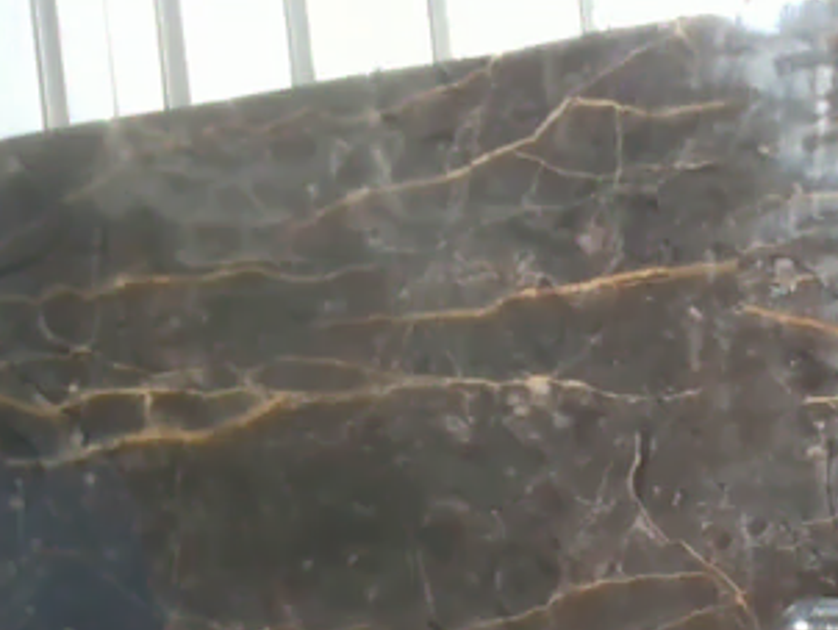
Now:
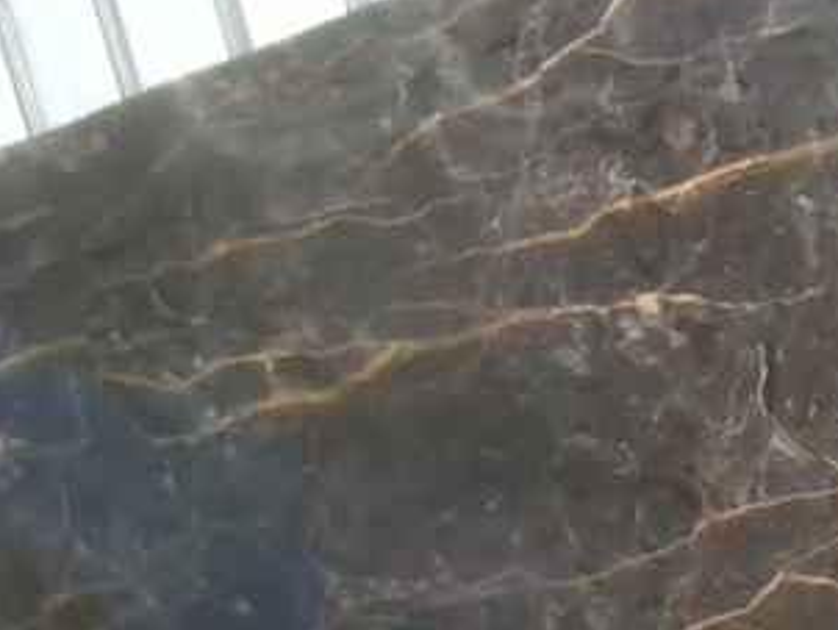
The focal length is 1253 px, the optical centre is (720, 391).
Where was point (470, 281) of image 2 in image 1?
[370, 343]
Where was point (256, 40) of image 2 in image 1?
[195, 97]
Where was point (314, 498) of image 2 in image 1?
[170, 534]
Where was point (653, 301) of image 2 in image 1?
[544, 383]
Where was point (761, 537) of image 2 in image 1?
[613, 610]
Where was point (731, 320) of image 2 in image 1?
[613, 409]
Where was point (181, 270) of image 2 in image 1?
[74, 298]
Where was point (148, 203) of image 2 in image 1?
[52, 230]
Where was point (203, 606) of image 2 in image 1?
out of view
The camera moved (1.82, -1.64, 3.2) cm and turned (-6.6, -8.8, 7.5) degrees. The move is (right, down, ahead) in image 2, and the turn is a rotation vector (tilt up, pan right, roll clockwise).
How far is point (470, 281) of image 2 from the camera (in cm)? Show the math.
Same point in image 1: (370, 343)
Lens distortion: small
Corrected for the turn = (370, 343) rotated by (6.6, 8.8, -7.5) degrees = (555, 234)
Parallax in x = 555 - 470 = 85 px
Pixels from centre = 555 - 720 = -165 px
Depth = (focal length * move right - pixels from centre * move ahead) / parallax = (1253 * 1.82 - (-165) * 3.2) / 85 = (2280.46 - (-528)) / 85 = 2808.46 / 85 = 33.0 cm
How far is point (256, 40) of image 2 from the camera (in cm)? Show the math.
Same point in image 1: (195, 97)
Lens distortion: small
Corrected for the turn = (195, 97) rotated by (6.6, 8.8, -7.5) degrees = (355, 18)
Parallax in x = 355 - 256 = 99 px
Pixels from centre = 355 - 720 = -365 px
Depth = (focal length * move right - pixels from centre * move ahead) / parallax = (1253 * 1.82 - (-365) * 3.2) / 99 = (2280.46 - (-1168)) / 99 = 3448.46 / 99 = 34.8 cm
